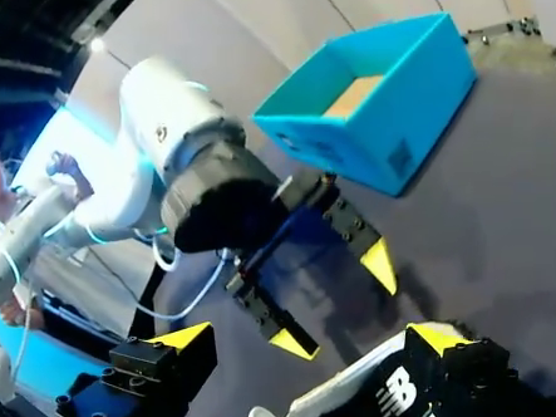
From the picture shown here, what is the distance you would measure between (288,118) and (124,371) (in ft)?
1.30

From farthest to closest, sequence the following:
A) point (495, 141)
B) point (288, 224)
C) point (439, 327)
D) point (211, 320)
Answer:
point (211, 320)
point (495, 141)
point (288, 224)
point (439, 327)

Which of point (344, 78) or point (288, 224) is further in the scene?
point (344, 78)

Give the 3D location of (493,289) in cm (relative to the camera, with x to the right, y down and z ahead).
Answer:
(20.9, 7.6, 18.5)

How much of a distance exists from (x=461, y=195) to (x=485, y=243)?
0.07 metres

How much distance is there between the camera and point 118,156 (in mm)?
292

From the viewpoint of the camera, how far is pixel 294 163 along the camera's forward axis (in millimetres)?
612

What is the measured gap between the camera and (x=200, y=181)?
154 millimetres

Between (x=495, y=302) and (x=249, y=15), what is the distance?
5.976 feet

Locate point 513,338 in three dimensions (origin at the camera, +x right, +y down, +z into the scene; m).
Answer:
(0.209, 0.113, 0.143)

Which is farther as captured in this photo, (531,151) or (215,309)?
(215,309)

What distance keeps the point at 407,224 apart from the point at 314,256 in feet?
0.50

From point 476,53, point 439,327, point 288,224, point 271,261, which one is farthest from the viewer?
point 476,53

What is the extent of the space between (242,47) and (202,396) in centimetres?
173.9

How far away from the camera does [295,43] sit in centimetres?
155.7

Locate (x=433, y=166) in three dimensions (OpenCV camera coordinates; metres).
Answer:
(0.216, -0.064, 0.324)

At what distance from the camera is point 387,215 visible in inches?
13.37

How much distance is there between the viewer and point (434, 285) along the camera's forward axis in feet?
0.78

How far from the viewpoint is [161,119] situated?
22.7 centimetres

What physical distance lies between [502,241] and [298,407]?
0.26 metres

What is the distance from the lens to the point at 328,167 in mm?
478

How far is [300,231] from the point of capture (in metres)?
0.46
